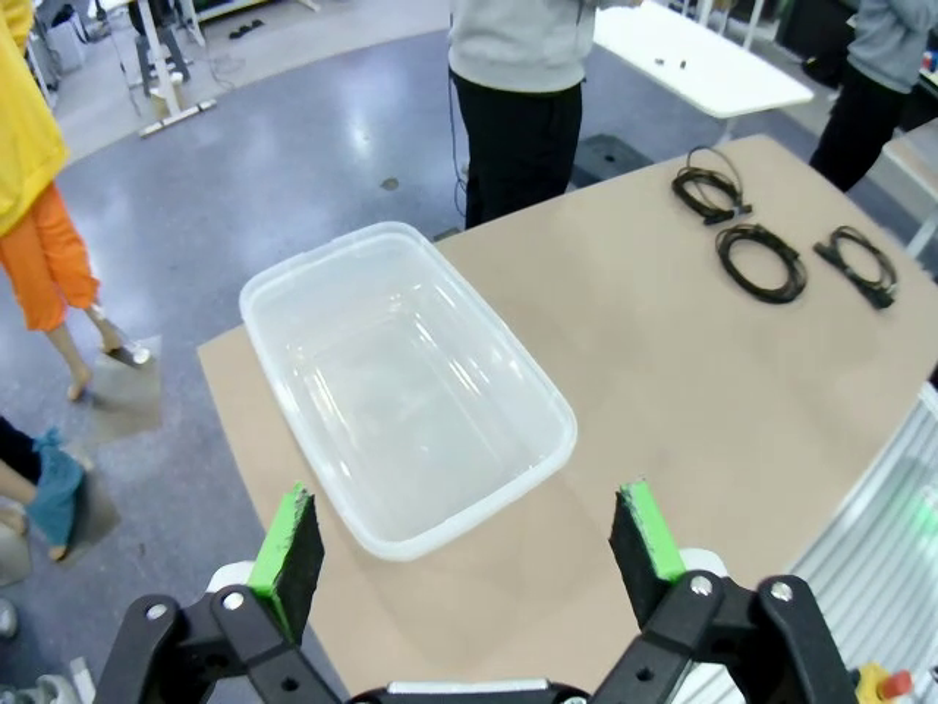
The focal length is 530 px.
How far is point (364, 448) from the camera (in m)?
0.544
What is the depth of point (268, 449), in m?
0.542
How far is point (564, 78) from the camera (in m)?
0.809
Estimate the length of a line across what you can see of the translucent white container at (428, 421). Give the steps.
True span ≈ 21.4 cm
Edges: (299, 443), (496, 316)
Apparent span = √((496 − 299)² + (443 − 316)²) = 234 px
